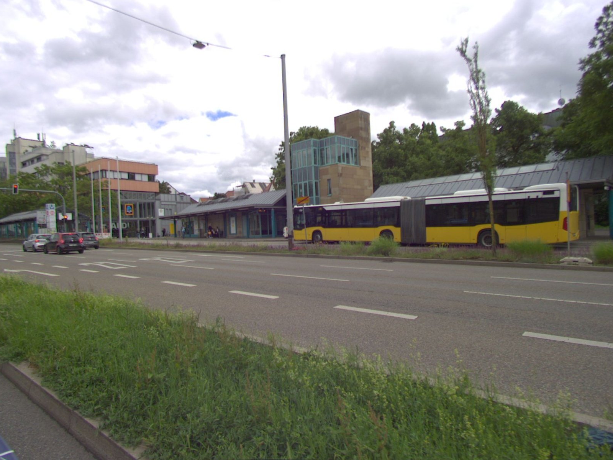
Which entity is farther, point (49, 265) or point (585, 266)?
point (49, 265)

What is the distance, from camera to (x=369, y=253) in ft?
57.2

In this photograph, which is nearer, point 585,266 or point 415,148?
point 585,266

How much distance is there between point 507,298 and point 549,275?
4.23 m

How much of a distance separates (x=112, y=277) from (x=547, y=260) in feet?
44.9

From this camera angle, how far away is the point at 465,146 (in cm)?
4500

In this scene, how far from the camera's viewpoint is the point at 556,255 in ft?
43.9

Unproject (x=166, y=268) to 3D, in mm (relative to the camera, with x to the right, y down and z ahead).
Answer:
(-4899, 1318, 13003)

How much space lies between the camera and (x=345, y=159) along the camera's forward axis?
34.8 meters

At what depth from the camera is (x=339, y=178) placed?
111 feet

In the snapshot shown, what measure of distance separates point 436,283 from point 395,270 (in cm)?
260

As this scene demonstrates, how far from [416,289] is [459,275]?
303cm

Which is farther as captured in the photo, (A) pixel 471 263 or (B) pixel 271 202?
(B) pixel 271 202

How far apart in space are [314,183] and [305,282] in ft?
84.8

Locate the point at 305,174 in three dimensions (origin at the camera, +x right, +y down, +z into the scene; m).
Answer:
(-0.16, -4.97, 35.19)

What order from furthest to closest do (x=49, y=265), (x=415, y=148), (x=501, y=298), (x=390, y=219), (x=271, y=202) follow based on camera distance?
(x=415, y=148) > (x=271, y=202) > (x=390, y=219) > (x=49, y=265) > (x=501, y=298)

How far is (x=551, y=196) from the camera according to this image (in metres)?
18.4

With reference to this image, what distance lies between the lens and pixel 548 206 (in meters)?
18.8

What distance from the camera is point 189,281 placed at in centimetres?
963

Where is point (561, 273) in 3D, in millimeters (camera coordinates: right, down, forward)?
(6954, 1142, 11022)

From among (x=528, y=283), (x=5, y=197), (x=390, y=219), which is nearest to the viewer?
(x=528, y=283)

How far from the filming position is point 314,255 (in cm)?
1876

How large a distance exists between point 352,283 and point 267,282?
2119 millimetres
